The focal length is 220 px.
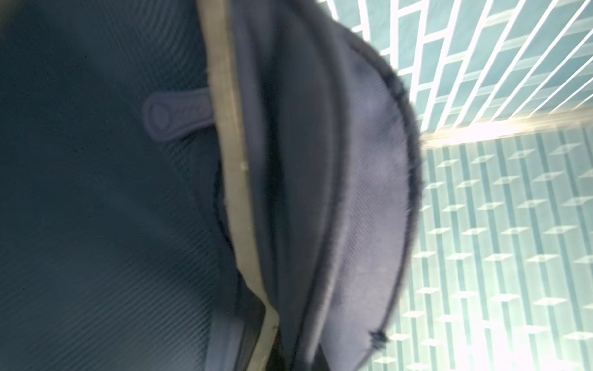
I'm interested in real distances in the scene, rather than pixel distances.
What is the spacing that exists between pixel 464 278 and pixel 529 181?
292 millimetres

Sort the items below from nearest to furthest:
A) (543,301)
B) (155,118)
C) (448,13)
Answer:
(155,118)
(448,13)
(543,301)

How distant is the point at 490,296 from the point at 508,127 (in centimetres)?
43.0

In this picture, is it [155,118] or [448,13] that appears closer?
[155,118]

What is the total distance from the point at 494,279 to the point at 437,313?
16.8 cm

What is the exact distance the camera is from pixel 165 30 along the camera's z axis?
6.0 cm

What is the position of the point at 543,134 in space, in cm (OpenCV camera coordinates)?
(65.5, -12.5, 60.0)

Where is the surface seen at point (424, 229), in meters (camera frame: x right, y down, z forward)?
(0.389, 0.128, 0.663)

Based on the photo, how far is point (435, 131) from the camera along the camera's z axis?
0.689 metres

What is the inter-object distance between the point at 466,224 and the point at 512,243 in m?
0.105

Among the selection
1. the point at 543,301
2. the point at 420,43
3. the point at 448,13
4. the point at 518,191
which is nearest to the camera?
the point at 448,13

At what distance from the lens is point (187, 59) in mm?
62

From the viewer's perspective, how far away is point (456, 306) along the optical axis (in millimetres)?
588

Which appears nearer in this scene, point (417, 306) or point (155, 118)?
point (155, 118)

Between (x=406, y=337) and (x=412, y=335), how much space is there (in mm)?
19

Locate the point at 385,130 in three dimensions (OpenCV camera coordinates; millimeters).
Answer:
(30, -17, 75)

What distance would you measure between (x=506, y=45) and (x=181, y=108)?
1.826 ft

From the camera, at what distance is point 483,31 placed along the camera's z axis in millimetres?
374

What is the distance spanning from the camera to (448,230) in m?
0.639

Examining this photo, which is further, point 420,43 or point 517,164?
point 517,164

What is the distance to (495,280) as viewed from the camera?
1.859 feet

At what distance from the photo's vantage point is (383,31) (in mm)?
375

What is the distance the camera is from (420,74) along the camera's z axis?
0.465 meters
